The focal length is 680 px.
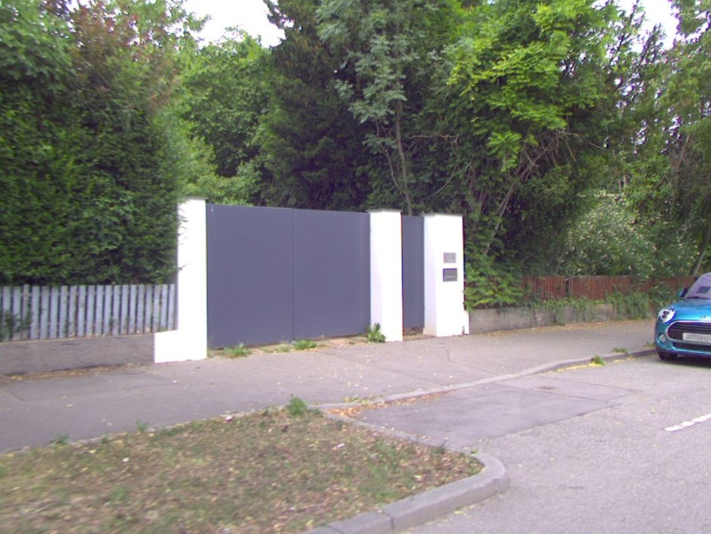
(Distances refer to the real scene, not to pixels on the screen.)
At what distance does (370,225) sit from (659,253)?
11842 mm

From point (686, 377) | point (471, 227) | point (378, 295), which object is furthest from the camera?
point (471, 227)

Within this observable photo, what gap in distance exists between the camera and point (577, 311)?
15.8 meters

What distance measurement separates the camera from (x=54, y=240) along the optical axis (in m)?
7.48

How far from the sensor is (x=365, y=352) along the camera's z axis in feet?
32.6

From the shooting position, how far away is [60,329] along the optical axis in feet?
25.2

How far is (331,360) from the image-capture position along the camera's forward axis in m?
9.27

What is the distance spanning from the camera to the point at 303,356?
30.7 feet

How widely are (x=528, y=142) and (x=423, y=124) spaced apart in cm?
208

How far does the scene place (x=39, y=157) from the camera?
7.22 meters

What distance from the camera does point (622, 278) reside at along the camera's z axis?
17.4 m

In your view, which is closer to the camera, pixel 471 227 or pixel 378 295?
pixel 378 295

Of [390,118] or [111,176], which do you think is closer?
[111,176]

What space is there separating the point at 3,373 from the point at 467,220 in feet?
29.5

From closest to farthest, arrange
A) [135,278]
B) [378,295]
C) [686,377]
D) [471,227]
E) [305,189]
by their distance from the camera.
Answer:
[135,278] → [686,377] → [378,295] → [471,227] → [305,189]

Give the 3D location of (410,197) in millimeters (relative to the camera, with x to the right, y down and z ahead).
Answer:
(1087, -1331, 13693)

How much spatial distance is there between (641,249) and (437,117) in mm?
8346

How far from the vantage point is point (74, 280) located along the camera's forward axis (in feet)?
25.5

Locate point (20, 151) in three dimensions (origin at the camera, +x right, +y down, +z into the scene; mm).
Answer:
(-3606, -1199, 7113)

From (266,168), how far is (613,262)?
9081 mm

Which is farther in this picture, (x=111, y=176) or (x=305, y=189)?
(x=305, y=189)

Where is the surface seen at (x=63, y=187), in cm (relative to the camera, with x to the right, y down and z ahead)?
(-333, -87, 756)

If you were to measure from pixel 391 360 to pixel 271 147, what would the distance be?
6823mm
